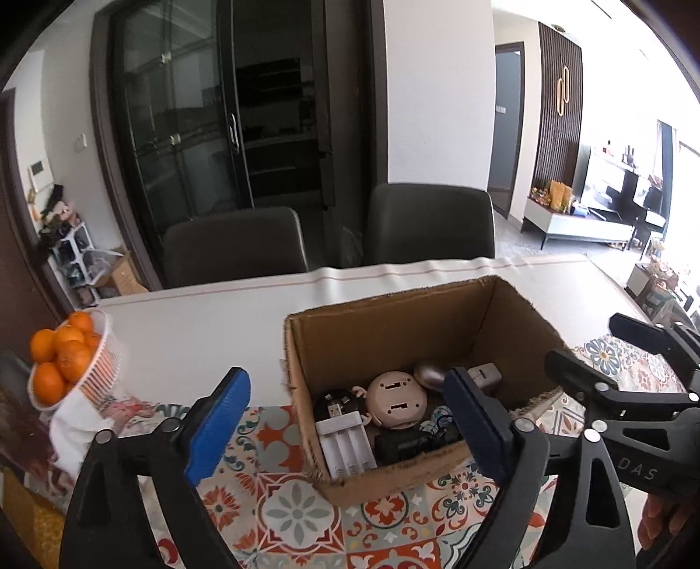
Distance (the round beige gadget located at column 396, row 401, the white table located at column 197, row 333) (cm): 36
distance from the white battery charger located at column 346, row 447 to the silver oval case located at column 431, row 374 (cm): 12
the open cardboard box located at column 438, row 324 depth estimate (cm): 29
